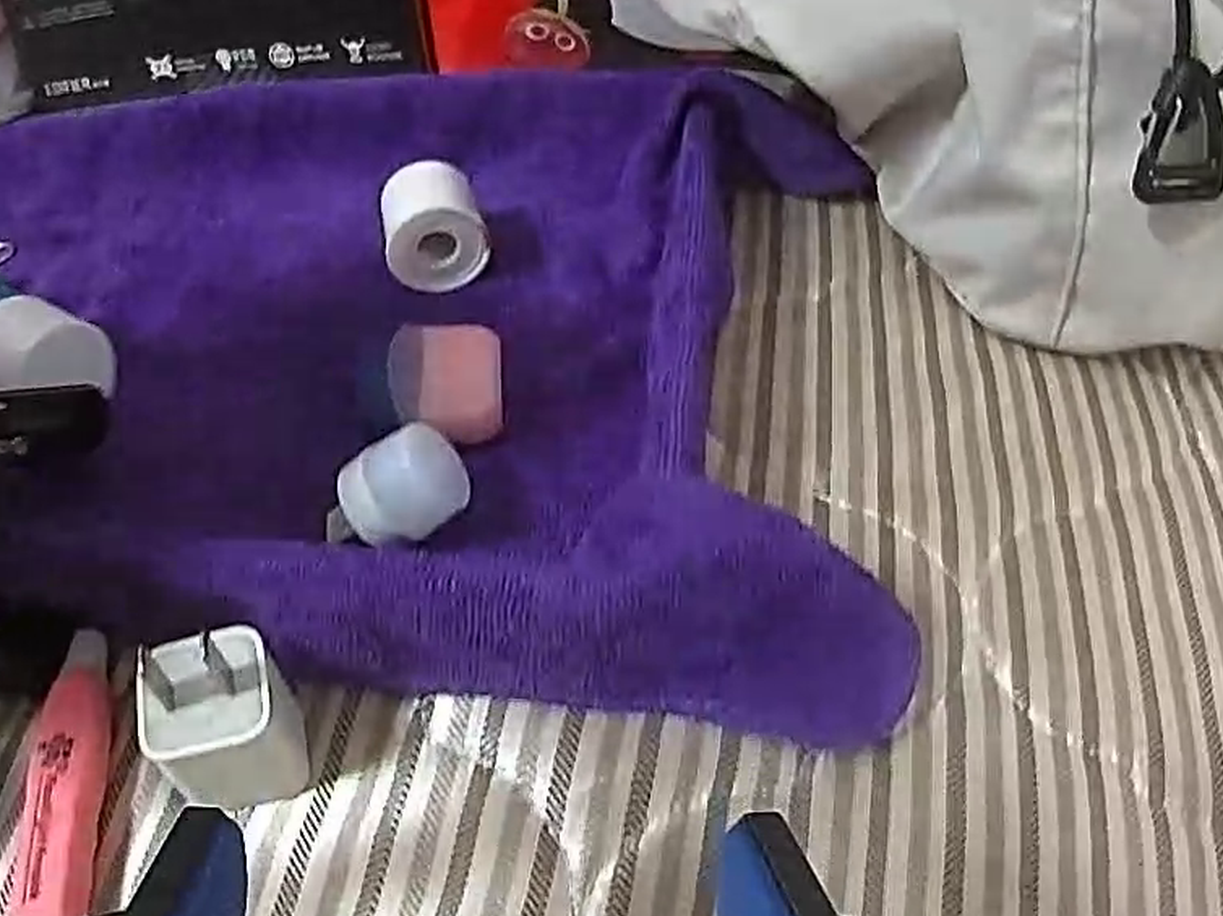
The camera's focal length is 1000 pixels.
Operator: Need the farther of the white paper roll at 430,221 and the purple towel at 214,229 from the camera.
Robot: purple towel
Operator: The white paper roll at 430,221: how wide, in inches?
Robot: 1.1
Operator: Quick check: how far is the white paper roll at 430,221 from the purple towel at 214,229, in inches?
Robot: 3.9
